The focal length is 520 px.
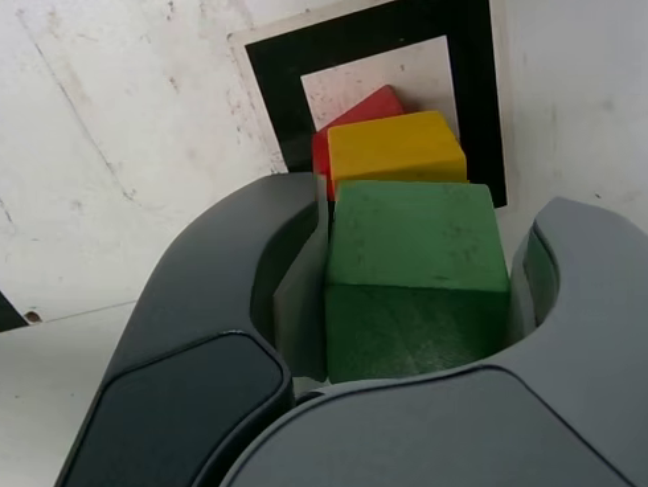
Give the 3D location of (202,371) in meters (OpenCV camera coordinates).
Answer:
(-0.017, 0.018, 0.070)

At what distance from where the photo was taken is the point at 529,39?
0.209 meters

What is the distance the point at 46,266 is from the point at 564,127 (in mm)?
258

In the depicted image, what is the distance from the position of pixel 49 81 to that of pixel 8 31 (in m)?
0.022

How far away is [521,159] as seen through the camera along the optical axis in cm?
23.9

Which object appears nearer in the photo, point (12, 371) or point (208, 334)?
point (208, 334)

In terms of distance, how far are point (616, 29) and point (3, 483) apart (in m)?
0.462

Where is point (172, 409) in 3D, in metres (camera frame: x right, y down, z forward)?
(-0.020, 0.021, 0.066)

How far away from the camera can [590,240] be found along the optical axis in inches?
3.37

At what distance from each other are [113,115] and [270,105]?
6.8cm

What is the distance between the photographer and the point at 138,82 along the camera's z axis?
0.690ft

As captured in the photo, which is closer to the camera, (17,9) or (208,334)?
(208,334)

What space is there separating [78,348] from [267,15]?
213mm

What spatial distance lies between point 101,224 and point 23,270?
0.054m

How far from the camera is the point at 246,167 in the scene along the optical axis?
0.769 ft

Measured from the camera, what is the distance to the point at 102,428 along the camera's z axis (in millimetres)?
65

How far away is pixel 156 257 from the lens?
25.9cm

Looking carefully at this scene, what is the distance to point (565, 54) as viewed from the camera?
21.4cm

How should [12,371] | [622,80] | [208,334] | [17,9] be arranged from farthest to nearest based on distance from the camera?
[12,371]
[622,80]
[17,9]
[208,334]

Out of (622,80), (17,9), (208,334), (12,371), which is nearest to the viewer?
(208,334)

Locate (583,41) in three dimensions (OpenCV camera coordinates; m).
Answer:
(0.105, -0.082, 0.211)

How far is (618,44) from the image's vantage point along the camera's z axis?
0.212 metres

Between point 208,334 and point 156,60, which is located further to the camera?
point 156,60
